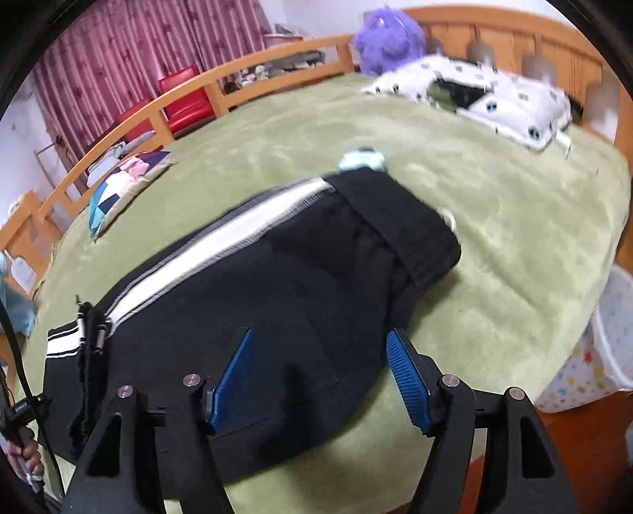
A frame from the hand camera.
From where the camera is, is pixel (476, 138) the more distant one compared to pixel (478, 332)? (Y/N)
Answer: Y
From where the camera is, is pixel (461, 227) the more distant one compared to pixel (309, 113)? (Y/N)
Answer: N
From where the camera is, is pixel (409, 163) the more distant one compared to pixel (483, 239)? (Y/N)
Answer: Y
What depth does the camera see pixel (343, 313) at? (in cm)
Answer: 16.5
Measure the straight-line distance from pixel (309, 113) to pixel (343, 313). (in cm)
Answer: 65.5
